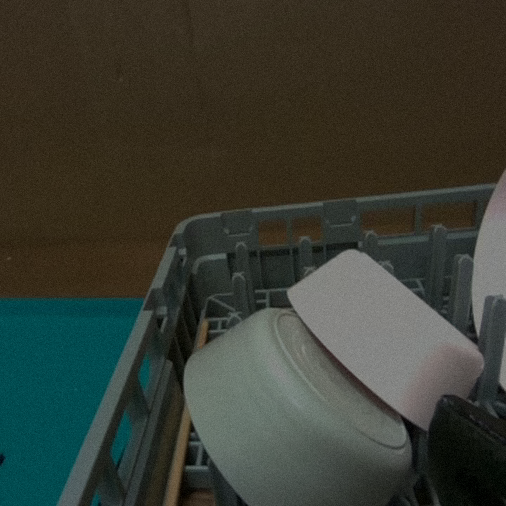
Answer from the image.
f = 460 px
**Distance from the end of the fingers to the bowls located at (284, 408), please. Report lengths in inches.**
The bowls located at (284, 408) is 4.0 inches away.

